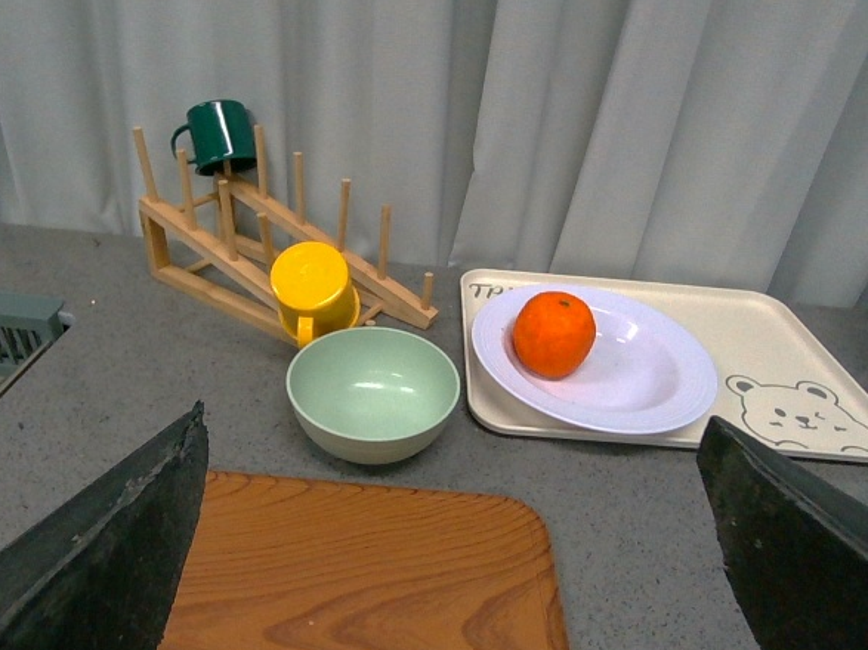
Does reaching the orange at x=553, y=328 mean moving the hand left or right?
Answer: Right
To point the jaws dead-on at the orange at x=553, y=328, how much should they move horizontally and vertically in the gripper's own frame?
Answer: Right: 13.1 cm; down: 19.6 cm
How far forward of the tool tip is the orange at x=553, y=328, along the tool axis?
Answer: 37.2 cm
